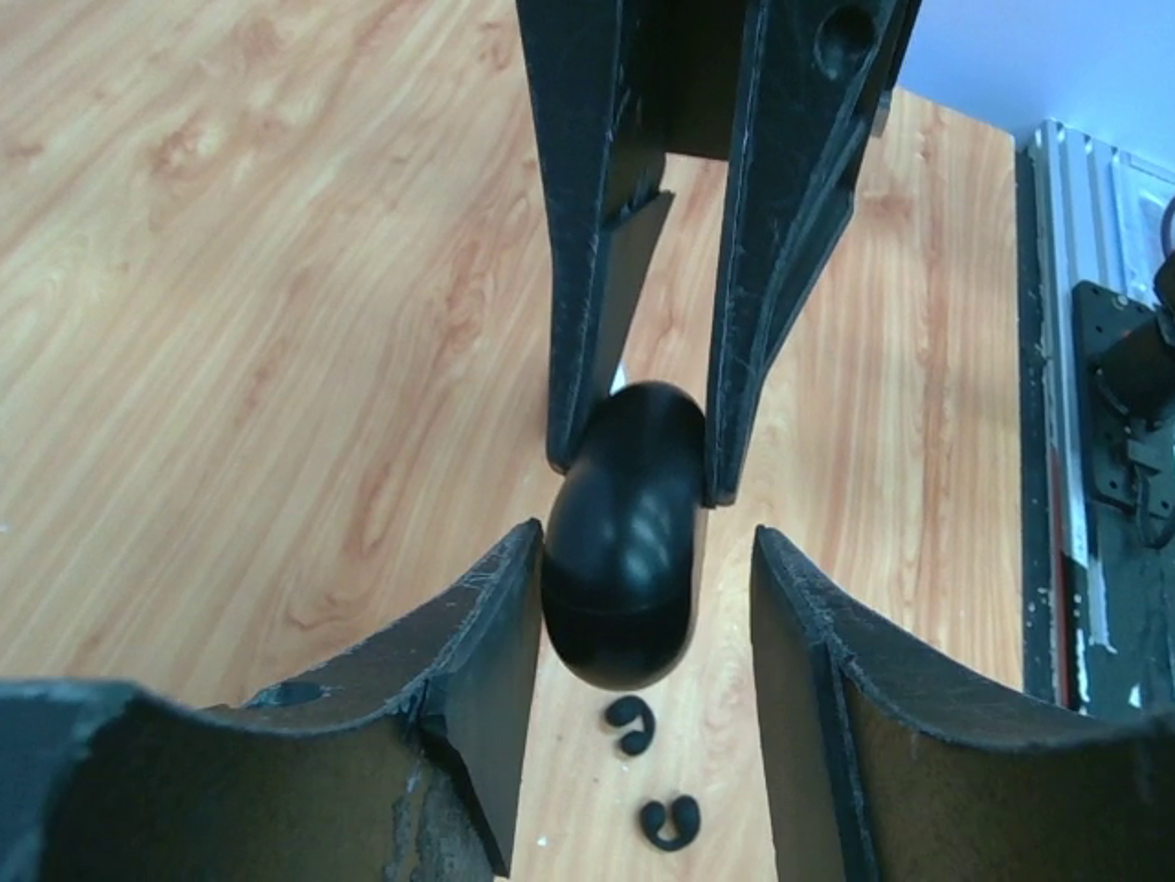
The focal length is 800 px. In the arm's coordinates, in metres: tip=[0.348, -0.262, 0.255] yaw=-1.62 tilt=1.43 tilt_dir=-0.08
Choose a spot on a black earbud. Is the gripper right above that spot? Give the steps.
Black earbud: at (687, 809)
Where the gripper would land: (647, 541)
Gap right in the image: about 0.072 m
Gap up in the image: about -0.019 m
Image right, in the arm's axes = (cos(yaw), sin(yaw)) = (cos(-1.62), sin(-1.62)) = (-0.049, -0.999)
Image up, in the arm's axes = (-sin(yaw), cos(yaw)) = (0.999, -0.049)
Move = gap right * image right + gap up * image up = 0.072 * (-0.049, -0.999) + (-0.019) * (0.999, -0.049) = (-0.023, -0.071) m
Goal = tip + move = (0.348, -0.262) + (-0.023, -0.071) = (0.325, -0.333) m
Length of the move = sqrt((-0.023)^2 + (-0.071)^2) = 0.075 m
Lined up (within 0.02 m)? 0.075 >= 0.02, so no
